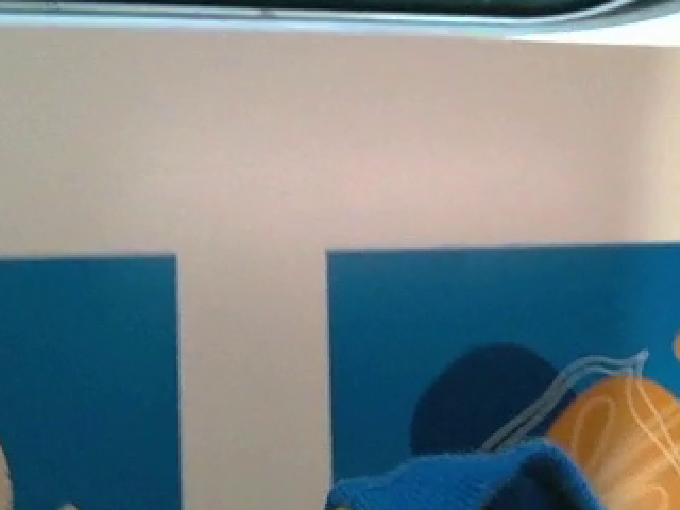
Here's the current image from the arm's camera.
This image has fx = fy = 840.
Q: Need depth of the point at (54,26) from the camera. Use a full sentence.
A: The point at (54,26) appears at a camera distance of 68.2 centimeters.
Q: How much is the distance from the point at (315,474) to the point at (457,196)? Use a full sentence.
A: From the point at (315,474) to the point at (457,196) it is 26.7 centimeters.
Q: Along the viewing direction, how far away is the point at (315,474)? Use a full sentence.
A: The camera sees the point at (315,474) at a depth of 71.2 centimeters.
